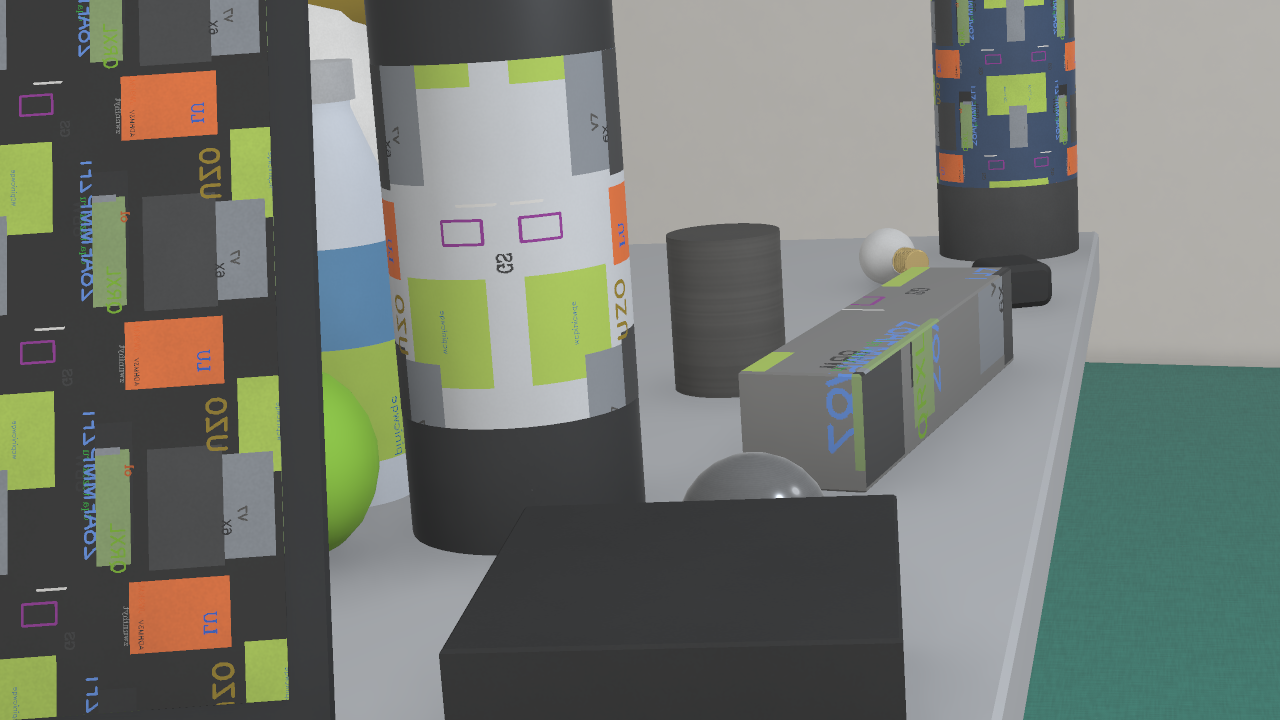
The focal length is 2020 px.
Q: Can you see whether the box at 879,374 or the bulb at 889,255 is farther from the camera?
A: The bulb
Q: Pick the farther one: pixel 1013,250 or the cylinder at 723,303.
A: Pixel 1013,250
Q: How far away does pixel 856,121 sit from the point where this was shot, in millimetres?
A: 4254 mm
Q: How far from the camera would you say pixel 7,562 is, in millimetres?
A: 461 mm
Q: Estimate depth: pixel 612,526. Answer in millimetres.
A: 499 mm
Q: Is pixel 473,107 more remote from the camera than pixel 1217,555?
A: No
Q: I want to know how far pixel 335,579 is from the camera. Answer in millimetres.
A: 608 mm
